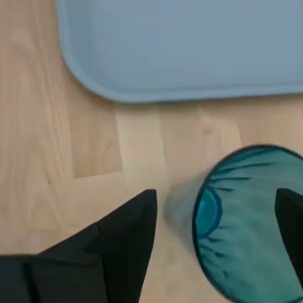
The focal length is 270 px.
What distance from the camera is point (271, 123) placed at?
315mm

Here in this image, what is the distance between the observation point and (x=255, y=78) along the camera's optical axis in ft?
1.045

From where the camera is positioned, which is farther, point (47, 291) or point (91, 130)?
point (91, 130)

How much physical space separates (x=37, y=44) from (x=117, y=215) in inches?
10.30

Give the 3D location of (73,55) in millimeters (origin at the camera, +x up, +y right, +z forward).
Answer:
(90, -72, 268)

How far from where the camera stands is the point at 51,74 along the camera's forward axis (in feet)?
0.938

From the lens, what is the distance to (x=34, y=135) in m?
0.276

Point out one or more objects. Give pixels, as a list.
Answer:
- cup [263, 220]

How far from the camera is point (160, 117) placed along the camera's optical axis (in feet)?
0.971

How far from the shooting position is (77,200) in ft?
0.894

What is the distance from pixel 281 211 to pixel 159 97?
200 millimetres

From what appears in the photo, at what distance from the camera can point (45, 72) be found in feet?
0.937

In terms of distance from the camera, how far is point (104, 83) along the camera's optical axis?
0.286 m

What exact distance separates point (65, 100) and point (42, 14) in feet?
0.301

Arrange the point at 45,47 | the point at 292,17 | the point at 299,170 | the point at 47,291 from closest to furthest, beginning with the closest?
the point at 47,291
the point at 299,170
the point at 45,47
the point at 292,17

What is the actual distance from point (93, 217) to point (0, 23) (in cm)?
20.7

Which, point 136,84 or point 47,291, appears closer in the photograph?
point 47,291

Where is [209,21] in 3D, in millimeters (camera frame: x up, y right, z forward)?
(155, 70, 321)
